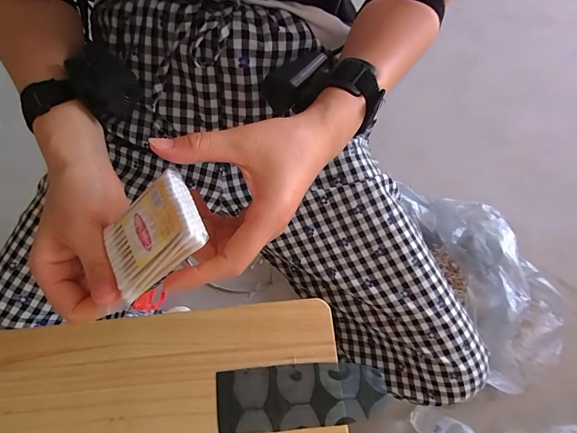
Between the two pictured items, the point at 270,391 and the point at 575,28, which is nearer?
the point at 270,391

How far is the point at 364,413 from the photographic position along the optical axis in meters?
0.34

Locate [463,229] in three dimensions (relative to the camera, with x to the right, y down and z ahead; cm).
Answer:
(42.6, 3.3, 84.4)

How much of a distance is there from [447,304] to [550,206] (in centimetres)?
89.8

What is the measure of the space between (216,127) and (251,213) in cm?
18.2

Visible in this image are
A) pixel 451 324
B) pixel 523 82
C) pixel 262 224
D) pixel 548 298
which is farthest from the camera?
pixel 523 82

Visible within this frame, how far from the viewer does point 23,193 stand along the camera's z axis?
1.35 meters

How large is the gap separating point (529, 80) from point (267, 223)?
1.50 m

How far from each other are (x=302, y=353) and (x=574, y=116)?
1398mm

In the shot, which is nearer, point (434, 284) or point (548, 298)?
point (434, 284)

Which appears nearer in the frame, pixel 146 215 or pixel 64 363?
pixel 146 215

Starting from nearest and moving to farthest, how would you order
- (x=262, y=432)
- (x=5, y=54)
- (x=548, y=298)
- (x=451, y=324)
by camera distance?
1. (x=5, y=54)
2. (x=262, y=432)
3. (x=451, y=324)
4. (x=548, y=298)

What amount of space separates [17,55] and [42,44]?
0.080ft

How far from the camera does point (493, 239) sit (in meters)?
0.75

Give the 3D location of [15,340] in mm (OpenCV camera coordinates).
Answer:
(-303, 137, 335)

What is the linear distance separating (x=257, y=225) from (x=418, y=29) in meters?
0.25

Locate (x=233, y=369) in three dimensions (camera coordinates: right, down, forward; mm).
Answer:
(-59, 163, 338)

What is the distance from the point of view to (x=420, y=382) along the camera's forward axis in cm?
41.3

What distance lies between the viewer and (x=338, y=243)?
40.1 cm

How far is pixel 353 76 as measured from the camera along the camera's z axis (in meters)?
0.27

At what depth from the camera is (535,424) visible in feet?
2.66

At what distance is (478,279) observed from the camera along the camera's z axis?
79.9cm

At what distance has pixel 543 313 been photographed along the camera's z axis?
83.5cm
